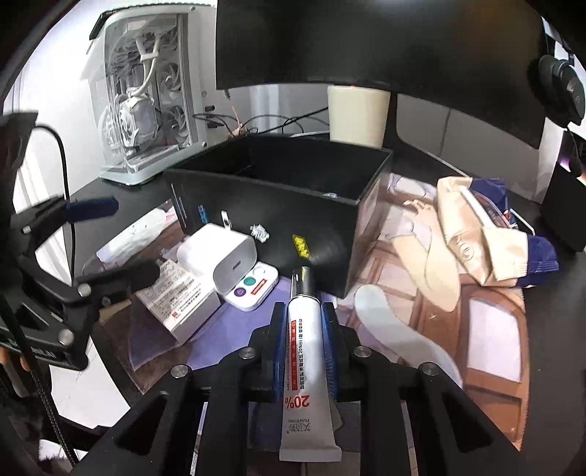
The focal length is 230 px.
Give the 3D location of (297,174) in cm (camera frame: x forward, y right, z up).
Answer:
(23.8, -0.6, 9.0)

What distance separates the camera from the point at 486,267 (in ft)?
0.465

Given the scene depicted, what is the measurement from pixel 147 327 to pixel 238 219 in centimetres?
10.6

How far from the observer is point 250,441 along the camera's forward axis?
0.082 metres

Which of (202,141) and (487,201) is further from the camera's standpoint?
(202,141)

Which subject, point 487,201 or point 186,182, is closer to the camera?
point 186,182

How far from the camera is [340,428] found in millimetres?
87

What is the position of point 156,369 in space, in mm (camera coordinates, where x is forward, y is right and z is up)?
(106, -93, -73)

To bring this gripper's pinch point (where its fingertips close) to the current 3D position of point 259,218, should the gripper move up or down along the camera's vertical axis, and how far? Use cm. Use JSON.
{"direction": "up", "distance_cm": 6.0}

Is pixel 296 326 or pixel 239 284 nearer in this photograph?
pixel 296 326

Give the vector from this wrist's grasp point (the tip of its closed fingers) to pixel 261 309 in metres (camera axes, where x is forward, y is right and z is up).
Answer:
(0.015, -0.029, 0.000)

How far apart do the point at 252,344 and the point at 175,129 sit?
57.2 cm

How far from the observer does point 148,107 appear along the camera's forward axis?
0.318m

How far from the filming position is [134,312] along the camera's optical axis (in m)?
0.137

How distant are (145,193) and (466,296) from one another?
1.524 feet

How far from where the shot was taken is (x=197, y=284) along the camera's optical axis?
0.136 m

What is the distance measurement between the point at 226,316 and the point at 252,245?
0.053 metres

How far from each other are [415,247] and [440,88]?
0.241 metres

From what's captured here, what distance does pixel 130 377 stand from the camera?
0.098 m

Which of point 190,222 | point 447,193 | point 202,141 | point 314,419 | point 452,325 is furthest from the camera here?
point 202,141

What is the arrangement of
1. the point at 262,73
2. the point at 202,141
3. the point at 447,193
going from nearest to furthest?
1. the point at 447,193
2. the point at 262,73
3. the point at 202,141

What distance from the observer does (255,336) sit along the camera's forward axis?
0.093m

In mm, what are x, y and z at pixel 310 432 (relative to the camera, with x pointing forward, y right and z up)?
(66, 3, -68)

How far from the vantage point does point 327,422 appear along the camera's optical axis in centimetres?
7.2

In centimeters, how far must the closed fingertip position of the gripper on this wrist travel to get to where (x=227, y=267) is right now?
5.8

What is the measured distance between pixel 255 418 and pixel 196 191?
161mm

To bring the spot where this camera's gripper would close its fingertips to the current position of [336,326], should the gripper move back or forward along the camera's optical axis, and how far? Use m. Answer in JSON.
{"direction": "back", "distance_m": 0.034}
